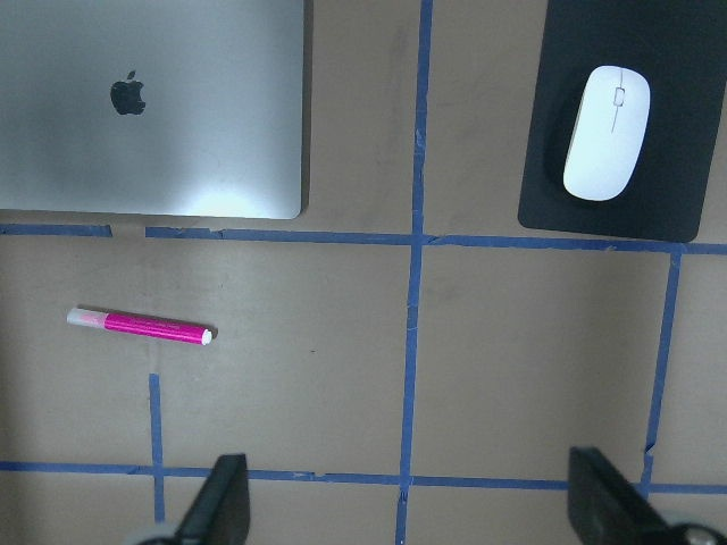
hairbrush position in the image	Hairbrush not found
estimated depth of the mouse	441 mm
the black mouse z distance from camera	Black mouse not visible
